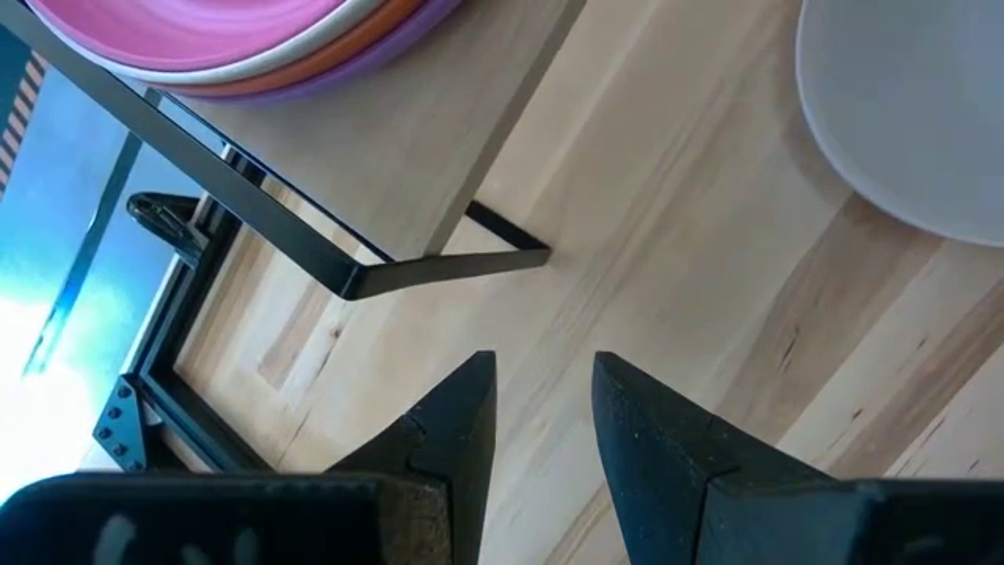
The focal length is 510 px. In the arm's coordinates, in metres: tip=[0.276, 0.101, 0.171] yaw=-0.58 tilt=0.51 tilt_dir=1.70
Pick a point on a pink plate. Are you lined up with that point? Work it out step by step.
Pink plate: at (179, 36)
Going straight down, the gripper lands at: (638, 331)
Error right in the image ≈ -0.109 m
Error up in the image ≈ 0.092 m
Image right, in the arm's axes = (cos(yaw), sin(yaw)) = (cos(-0.58), sin(-0.58)) = (0.836, -0.548)
Image up, in the arm's axes = (-sin(yaw), cos(yaw)) = (0.548, 0.836)
Move = error right × image right + error up × image up = -0.109 × (0.836, -0.548) + 0.092 × (0.548, 0.836) = (-0.041, 0.137) m
New position = tip + move = (0.276, 0.101) + (-0.041, 0.137) = (0.235, 0.238) m
Length of the move = √((-0.041)² + 0.137²) = 0.143 m
Lined up (within 0.02 m)? 0.143 ≥ 0.02, so no
